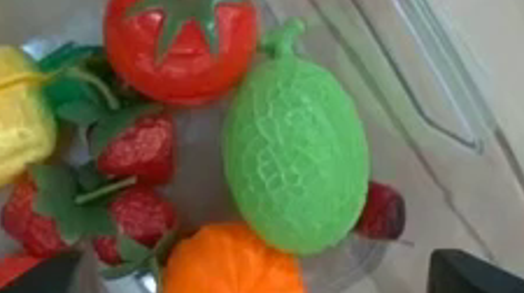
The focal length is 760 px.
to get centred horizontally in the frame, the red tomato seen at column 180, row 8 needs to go right.
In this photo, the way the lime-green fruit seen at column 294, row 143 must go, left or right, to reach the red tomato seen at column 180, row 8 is left.
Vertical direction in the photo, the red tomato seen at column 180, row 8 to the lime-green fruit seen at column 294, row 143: down.
